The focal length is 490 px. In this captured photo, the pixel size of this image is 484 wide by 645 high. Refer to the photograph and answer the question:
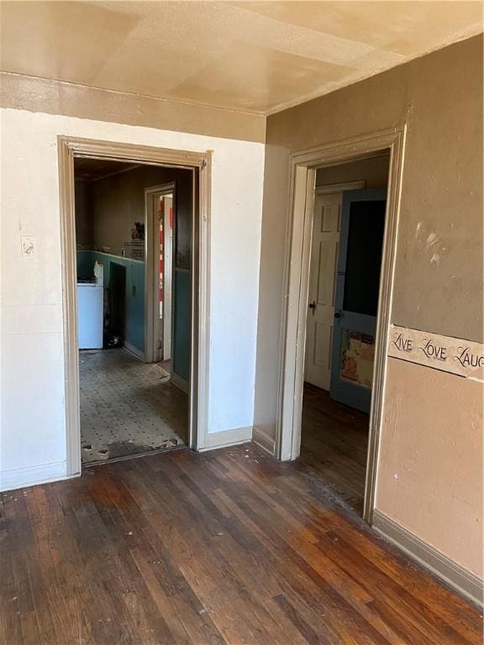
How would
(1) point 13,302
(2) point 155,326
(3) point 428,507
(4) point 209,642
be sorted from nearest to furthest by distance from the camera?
(4) point 209,642
(3) point 428,507
(1) point 13,302
(2) point 155,326

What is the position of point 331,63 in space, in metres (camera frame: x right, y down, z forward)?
(0.43, -1.25, 2.35)

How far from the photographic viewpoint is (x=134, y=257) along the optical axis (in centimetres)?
614

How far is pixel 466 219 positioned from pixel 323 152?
3.61 ft

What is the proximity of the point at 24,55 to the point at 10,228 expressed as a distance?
0.89 m

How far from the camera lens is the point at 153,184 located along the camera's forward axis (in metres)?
5.46

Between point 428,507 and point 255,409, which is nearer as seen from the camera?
point 428,507

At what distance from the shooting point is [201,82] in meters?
2.71

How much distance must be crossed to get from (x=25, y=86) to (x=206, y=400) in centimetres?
225

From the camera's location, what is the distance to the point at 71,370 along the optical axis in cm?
303

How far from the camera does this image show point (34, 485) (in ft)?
9.89

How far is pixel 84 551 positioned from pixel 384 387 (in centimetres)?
173

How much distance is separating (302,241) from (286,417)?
4.01 feet

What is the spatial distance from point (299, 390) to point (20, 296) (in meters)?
1.90

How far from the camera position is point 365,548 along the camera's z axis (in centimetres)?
250

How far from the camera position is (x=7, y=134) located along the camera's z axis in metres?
2.67

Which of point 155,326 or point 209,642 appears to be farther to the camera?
point 155,326

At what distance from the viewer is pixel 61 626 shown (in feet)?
6.42

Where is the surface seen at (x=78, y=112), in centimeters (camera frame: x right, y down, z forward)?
(-95, -122, 283)

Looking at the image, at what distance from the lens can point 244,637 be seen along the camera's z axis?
6.33 feet

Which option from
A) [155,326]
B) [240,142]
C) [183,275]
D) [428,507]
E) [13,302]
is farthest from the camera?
[155,326]

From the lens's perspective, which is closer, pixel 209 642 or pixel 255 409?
pixel 209 642

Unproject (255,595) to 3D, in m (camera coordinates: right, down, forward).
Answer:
(0.06, 1.21, 2.16)
